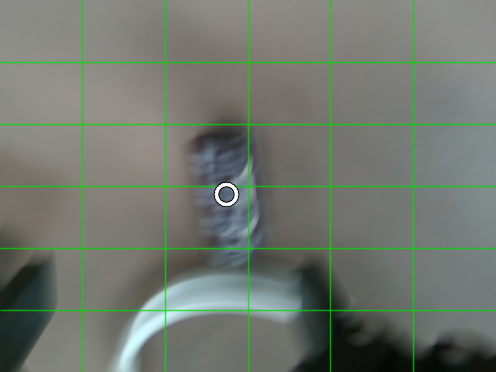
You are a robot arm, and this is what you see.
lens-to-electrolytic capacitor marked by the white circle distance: 19.7 cm
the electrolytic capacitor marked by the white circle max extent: 6.6 cm
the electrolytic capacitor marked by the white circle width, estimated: 2.7 cm
